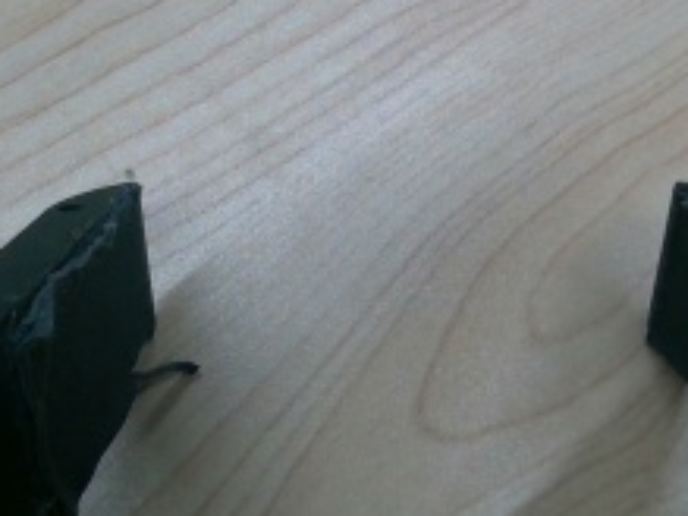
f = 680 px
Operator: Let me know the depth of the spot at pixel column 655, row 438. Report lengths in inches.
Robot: Around 3.7 in.
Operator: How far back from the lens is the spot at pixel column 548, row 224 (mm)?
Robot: Around 108 mm.
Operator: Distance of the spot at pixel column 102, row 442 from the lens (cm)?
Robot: Around 7.8 cm.
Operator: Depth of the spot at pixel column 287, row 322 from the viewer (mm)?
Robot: Around 102 mm.
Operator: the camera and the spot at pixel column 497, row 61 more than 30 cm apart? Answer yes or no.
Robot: No.
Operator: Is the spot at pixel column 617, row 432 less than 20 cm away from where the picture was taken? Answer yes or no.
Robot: Yes.
